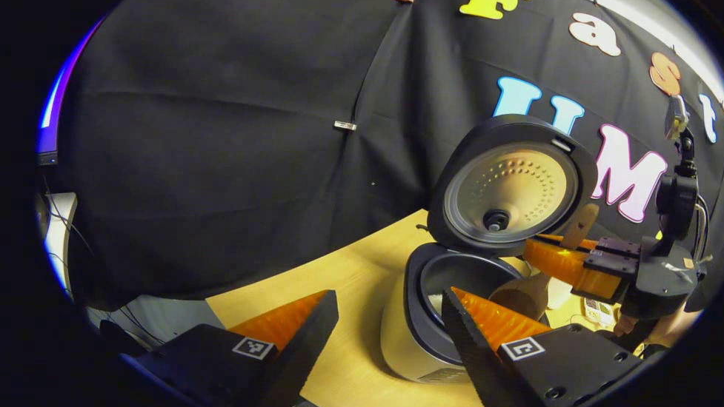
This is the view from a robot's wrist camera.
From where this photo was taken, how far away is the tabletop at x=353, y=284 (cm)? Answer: Around 41.1 cm.
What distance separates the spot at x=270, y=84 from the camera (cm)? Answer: Around 58.7 cm.
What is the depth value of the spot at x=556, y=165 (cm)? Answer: Around 22.8 cm.
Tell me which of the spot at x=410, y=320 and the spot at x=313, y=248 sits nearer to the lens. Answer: The spot at x=410, y=320.
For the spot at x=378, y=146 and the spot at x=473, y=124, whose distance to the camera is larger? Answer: The spot at x=378, y=146.
